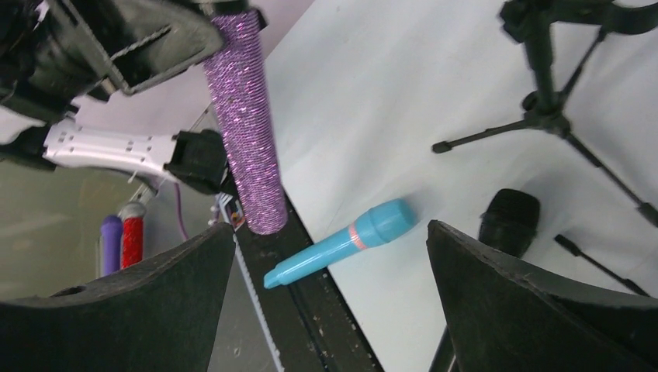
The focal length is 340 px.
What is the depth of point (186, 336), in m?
0.098
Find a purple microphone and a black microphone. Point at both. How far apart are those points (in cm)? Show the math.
Purple microphone: at (233, 67), depth: about 21.4 cm
Black microphone: at (510, 217), depth: about 29.6 cm
Offset across the image: about 24.6 cm
Depth offset = 29.6 - 21.4 = 8.2 cm
Straight-line distance = sqrt(offset across the image^2 + depth offset^2) = sqrt(24.6^2 + 8.2^2) = 25.9 cm
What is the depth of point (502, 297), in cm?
8.4
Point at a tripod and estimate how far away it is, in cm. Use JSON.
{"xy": [528, 15], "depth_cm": 19.9}
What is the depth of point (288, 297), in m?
0.467
